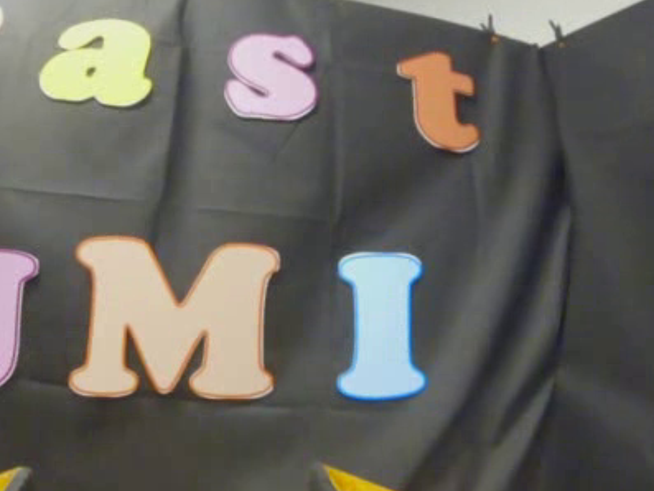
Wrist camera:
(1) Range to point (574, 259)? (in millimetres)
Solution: 1170 mm
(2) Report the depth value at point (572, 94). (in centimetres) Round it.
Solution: 129 cm
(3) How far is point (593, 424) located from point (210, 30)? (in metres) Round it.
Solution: 1.29 m
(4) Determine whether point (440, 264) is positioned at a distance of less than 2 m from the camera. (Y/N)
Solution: Y
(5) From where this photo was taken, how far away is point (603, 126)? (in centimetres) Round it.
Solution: 118 cm
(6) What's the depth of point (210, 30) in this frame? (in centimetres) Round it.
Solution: 115 cm
